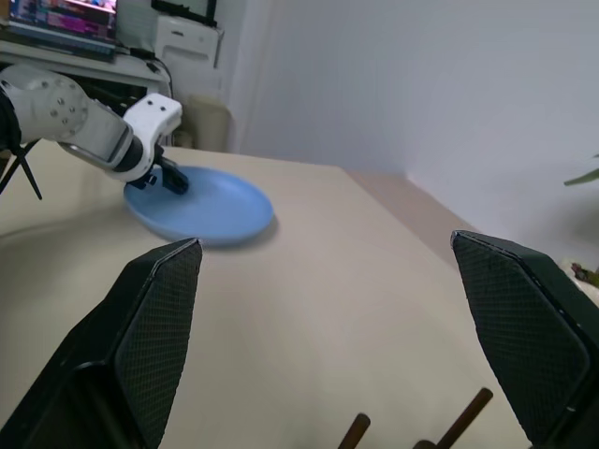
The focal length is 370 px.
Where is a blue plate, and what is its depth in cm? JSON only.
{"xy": [217, 196], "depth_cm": 53.9}
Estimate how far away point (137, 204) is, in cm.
44.2
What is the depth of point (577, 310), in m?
0.062
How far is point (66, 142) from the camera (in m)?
0.343
